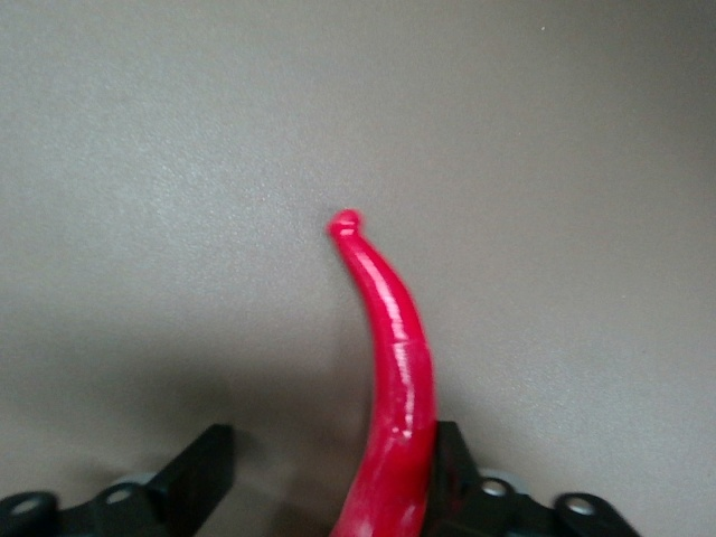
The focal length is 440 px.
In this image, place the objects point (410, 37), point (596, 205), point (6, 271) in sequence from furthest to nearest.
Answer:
point (596, 205) → point (410, 37) → point (6, 271)

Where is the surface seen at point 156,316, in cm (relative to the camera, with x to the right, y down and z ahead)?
(-6.7, 1.4, 14.1)

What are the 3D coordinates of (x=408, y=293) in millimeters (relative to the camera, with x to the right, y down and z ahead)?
(17, 7, 157)

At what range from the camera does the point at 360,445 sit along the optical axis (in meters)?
0.157

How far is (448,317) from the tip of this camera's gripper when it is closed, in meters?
0.063

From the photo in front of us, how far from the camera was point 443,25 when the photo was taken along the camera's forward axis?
16.9 cm

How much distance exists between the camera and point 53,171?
0.135 meters

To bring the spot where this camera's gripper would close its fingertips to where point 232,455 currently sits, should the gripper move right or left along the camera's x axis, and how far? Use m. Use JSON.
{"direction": "left", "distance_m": 0.033}

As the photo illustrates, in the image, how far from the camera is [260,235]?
0.150 metres

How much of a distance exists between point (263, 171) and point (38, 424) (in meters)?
0.106

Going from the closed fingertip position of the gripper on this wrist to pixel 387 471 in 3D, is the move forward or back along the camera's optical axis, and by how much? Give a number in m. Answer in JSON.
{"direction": "back", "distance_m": 0.026}

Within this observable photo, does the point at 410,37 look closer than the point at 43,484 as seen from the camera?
No

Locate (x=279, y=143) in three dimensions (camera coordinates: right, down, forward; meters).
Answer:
(-0.029, -0.046, 0.152)

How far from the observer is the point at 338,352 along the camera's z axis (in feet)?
0.511

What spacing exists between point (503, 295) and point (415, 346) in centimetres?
4.9

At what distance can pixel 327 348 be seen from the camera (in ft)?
0.508

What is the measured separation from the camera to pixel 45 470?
5.19 inches

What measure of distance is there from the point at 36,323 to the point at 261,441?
80mm

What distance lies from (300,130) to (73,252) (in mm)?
84

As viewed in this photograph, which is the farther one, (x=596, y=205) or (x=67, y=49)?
(x=596, y=205)

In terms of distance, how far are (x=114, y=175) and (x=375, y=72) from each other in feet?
0.322

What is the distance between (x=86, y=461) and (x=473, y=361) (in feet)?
0.450

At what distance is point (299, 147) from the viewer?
154mm

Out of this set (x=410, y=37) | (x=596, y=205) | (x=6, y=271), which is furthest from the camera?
(x=596, y=205)

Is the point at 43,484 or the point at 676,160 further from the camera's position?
the point at 676,160

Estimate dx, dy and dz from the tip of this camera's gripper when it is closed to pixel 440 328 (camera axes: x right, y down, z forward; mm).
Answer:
(41, -41, 2)

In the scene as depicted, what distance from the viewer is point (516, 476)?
0.536 ft
